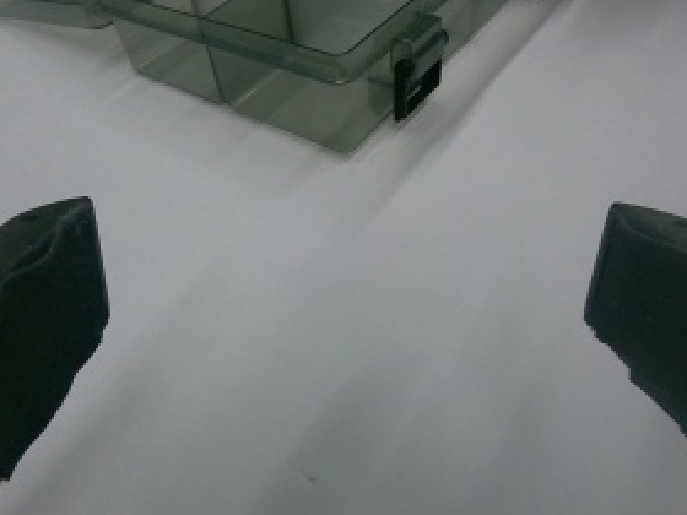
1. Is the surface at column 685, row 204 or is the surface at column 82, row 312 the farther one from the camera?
The surface at column 685, row 204
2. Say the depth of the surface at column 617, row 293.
About 8.6 cm
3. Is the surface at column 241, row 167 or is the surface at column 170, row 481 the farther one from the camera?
The surface at column 241, row 167
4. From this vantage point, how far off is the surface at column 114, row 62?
About 25.5 cm
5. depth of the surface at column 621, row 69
About 22.1 cm
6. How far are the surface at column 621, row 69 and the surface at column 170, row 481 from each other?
About 22.3 cm
